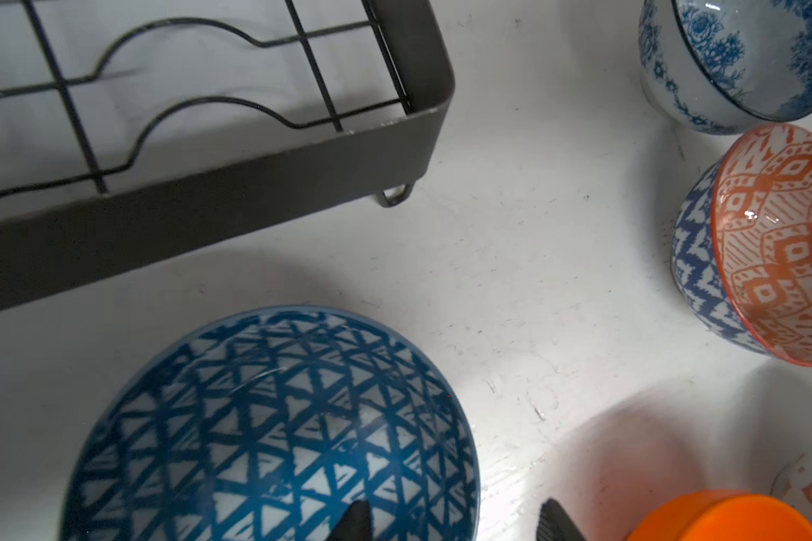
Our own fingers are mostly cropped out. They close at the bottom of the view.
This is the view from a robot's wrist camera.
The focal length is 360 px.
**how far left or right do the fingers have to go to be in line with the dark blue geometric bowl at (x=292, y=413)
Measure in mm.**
left: 66 mm

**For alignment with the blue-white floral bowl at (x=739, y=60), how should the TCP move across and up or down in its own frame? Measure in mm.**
right: 192 mm, up: 120 mm

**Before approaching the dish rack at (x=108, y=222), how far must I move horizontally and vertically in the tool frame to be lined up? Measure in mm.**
left: 92 mm, up: 64 mm

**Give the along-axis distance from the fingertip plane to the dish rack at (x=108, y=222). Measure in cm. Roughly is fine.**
roughly 4 cm

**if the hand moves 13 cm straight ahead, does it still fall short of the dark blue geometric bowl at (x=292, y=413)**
no

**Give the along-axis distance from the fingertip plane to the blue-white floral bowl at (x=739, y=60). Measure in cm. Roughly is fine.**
roughly 21 cm

